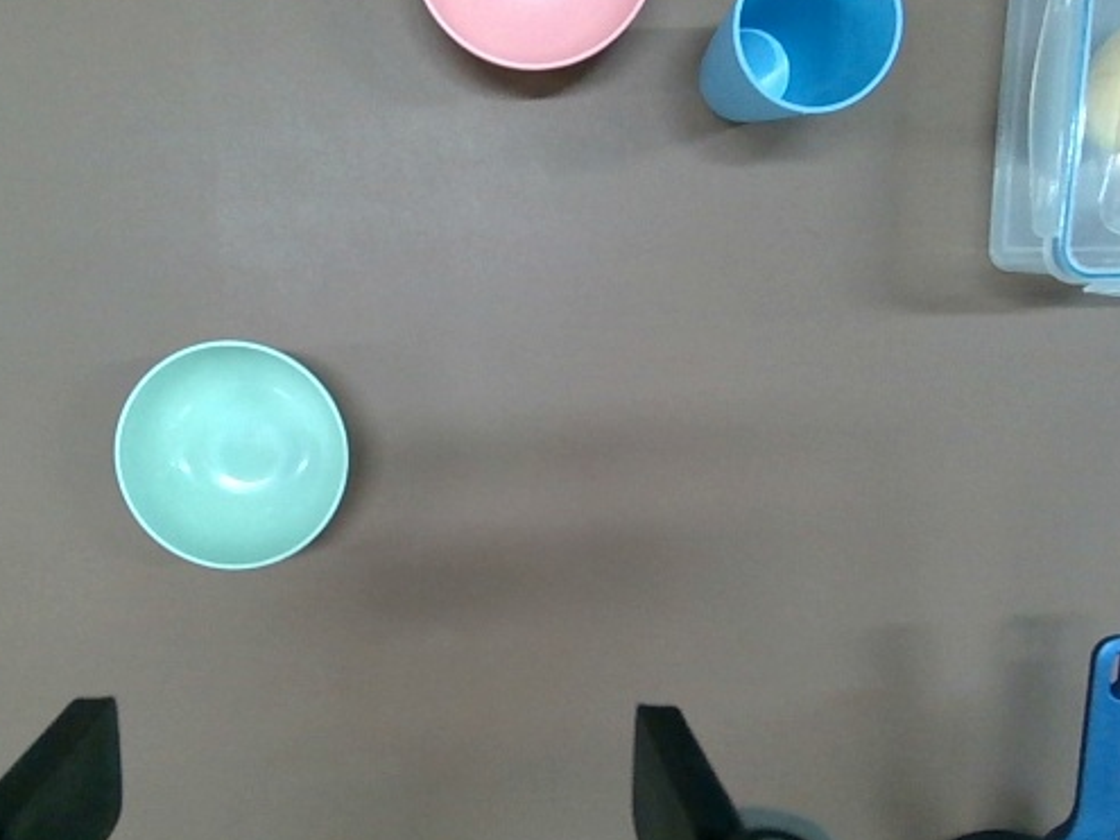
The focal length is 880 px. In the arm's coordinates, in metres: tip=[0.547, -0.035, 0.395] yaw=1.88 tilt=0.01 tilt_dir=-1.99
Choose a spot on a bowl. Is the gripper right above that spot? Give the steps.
Bowl: at (234, 456)
Going straight down, the gripper lands at: (424, 430)
Gap right in the image ≈ -0.119 m
Gap up in the image ≈ -0.014 m
Image right, in the arm's axes = (cos(yaw), sin(yaw)) = (cos(1.88), sin(1.88)) = (-0.304, 0.953)
Image up, in the arm's axes = (-sin(yaw), cos(yaw)) = (-0.953, -0.304)
Move = gap right × image right + gap up × image up = -0.119 × (-0.304, 0.953) + (-0.014) × (-0.953, -0.304) = (0.050, -0.109) m
Goal = tip + move = (0.547, -0.035) + (0.050, -0.109) = (0.597, -0.144) m
Distance to move = √(0.050² + (-0.109)²) = 0.120 m
Lined up (within 0.02 m)? 0.120 ≥ 0.02, so no
